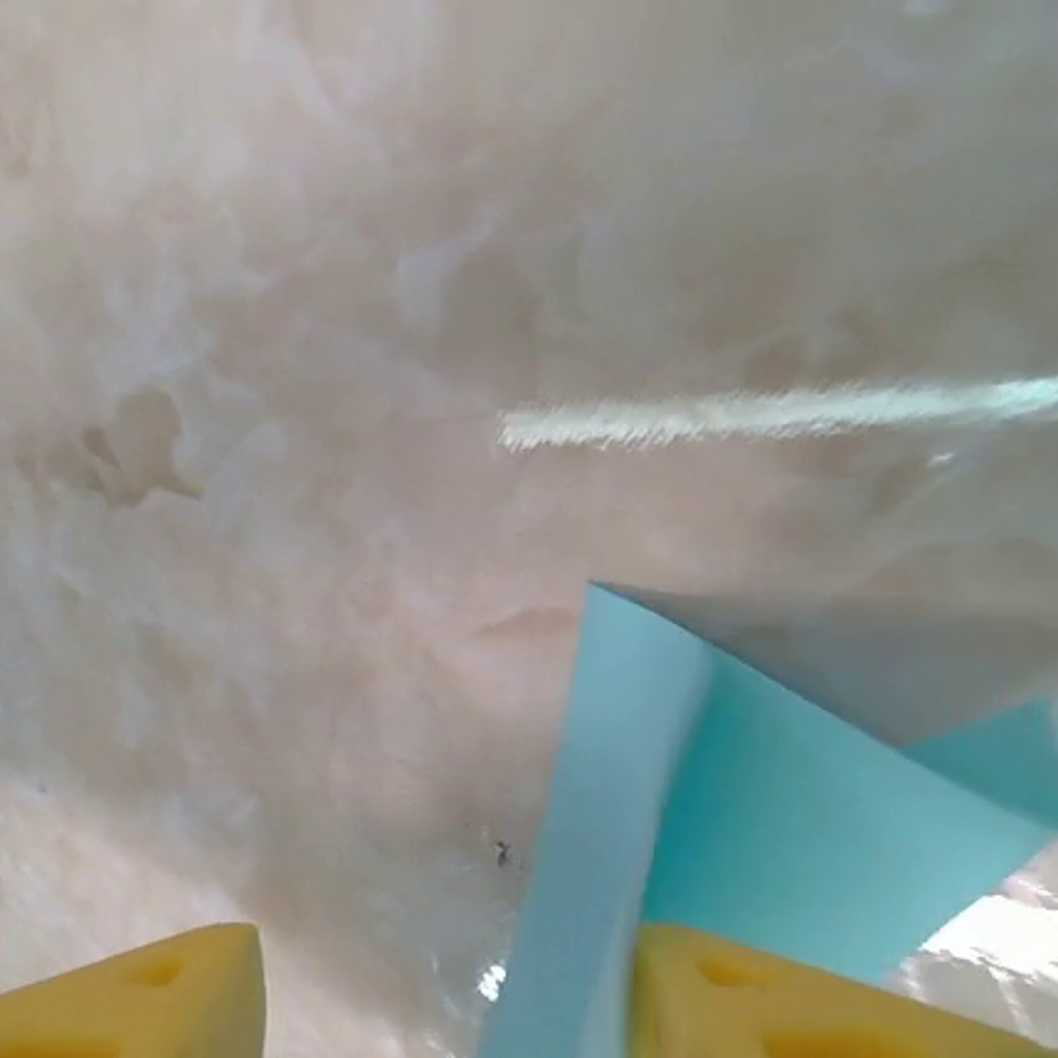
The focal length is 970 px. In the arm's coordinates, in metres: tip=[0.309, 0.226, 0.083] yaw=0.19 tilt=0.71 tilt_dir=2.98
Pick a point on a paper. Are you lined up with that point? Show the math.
Paper: pixel (723, 807)
Spot straight below the gripper: (743, 745)
Gap right in the image ≈ -0.002 m
Gap up in the image ≈ -0.012 m
Image right, in the arm's axes = (cos(yaw), sin(yaw)) = (cos(0.19), sin(0.19)) = (0.982, 0.189)
Image up, in the arm's axes = (-sin(yaw), cos(yaw)) = (-0.189, 0.982)
Move = gap right · image right + gap up · image up = -0.002 · (0.982, 0.189) + (-0.012) · (-0.189, 0.982) = (0.000, -0.012) m
New position = tip + move = (0.309, 0.226) + (0.000, -0.012) = (0.309, 0.214) m
Length of the move = √(0.000² + (-0.012)²) = 0.012 m
Lined up (within 0.02 m)? 0.012 < 0.02, so yes
